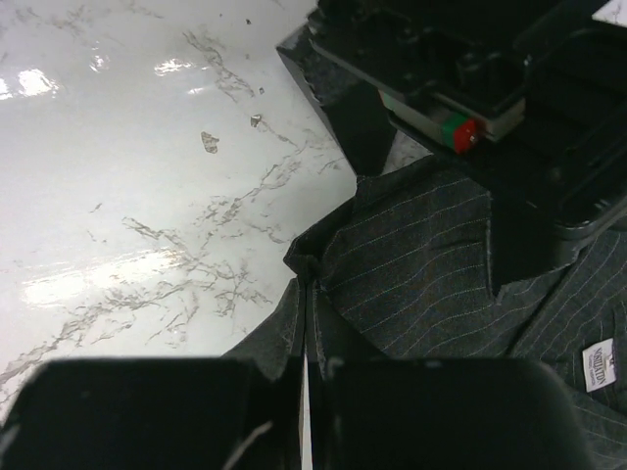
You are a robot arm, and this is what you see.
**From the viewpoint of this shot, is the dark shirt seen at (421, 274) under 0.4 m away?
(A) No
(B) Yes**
B

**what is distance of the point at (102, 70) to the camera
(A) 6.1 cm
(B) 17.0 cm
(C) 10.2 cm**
B

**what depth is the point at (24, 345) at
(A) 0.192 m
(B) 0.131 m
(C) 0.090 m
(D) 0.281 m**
A

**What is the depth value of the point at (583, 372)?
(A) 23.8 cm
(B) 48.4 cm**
A

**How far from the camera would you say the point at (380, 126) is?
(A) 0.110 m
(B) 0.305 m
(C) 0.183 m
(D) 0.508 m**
C

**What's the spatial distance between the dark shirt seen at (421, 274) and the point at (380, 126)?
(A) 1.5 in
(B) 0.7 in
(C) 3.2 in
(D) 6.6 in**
C

